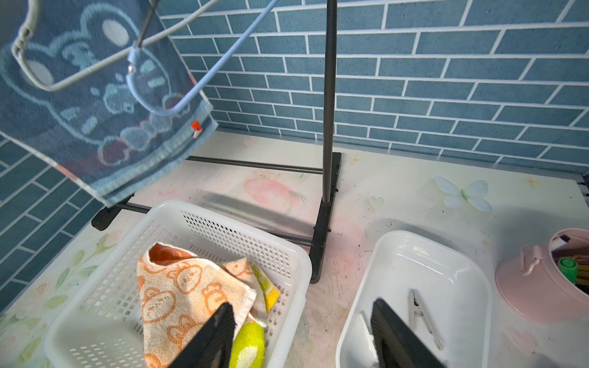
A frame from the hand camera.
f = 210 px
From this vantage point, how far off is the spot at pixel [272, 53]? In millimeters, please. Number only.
507
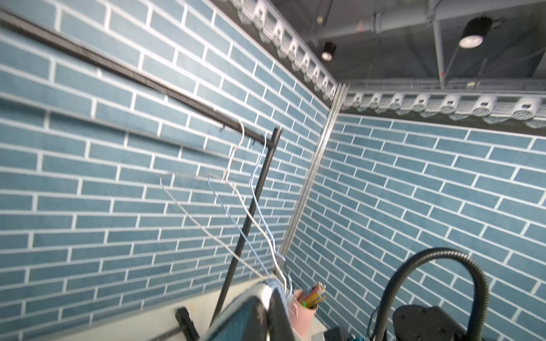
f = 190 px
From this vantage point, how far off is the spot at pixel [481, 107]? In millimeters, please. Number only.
582
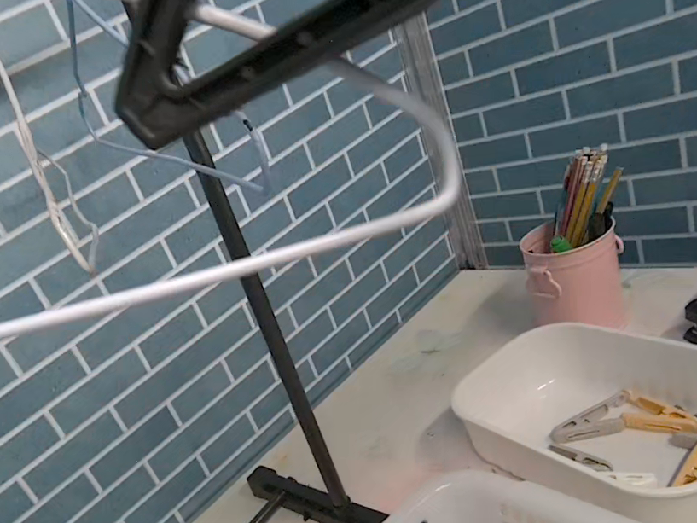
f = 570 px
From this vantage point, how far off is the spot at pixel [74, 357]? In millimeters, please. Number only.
588
